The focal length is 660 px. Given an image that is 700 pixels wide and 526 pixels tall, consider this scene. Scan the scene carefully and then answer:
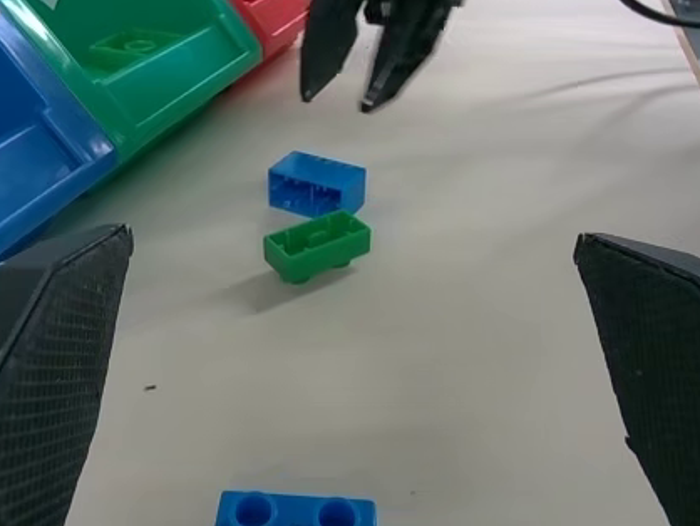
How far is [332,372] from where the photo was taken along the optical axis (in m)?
0.183

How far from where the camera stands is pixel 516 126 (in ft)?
1.032

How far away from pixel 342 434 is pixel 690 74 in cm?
32.2

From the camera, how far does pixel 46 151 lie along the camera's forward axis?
202 mm

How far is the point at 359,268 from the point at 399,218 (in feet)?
0.115

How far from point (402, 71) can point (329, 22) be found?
4.3cm

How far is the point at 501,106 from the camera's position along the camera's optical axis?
335 millimetres

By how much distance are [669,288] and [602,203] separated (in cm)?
19.2

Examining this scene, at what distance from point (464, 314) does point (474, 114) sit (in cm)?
15.2

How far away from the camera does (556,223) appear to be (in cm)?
24.8

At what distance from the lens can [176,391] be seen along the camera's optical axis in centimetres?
17.5

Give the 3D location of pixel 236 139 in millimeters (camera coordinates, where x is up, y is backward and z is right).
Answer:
(57, -299, -52)

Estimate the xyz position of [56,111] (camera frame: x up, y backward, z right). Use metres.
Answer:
(0.050, -0.208, -0.097)

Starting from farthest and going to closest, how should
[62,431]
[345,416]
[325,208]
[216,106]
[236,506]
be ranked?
1. [216,106]
2. [325,208]
3. [345,416]
4. [236,506]
5. [62,431]

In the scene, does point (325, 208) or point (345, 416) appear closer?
point (345, 416)

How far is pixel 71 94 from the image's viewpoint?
215mm

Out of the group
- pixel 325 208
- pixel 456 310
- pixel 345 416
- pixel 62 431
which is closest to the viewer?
pixel 62 431

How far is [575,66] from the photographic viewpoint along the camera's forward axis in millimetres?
387

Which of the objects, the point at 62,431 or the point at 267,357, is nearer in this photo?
the point at 62,431

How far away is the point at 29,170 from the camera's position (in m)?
0.195

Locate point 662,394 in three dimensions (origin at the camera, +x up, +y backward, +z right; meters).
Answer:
(-0.016, -0.083, 0.037)

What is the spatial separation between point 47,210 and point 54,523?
0.476 ft

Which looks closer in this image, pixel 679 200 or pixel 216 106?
pixel 679 200
